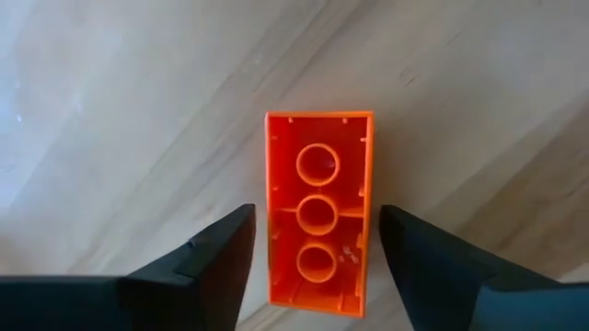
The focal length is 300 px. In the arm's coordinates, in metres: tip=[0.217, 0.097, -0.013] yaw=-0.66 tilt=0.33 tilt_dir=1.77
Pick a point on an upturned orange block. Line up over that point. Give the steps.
Upturned orange block: at (318, 208)
Spot straight below the gripper: (323, 220)
Gap right in the image ≈ 0.000 m
Gap up in the image ≈ 0.008 m
Image right, in the arm's axes = (cos(yaw), sin(yaw)) = (cos(-0.66), sin(-0.66)) = (0.790, -0.613)
Image up, in the arm's axes = (-sin(yaw), cos(yaw)) = (0.613, 0.790)
Move = gap right * image right + gap up * image up = 0.000 * (0.790, -0.613) + 0.008 * (0.613, 0.790) = (0.005, 0.006) m
Goal = tip + move = (0.217, 0.097) + (0.005, 0.006) = (0.222, 0.103) m
Distance to move = sqrt(0.005^2 + 0.006^2) = 0.008 m
Lined up already (within 0.02 m)? 0.008 < 0.02, so yes
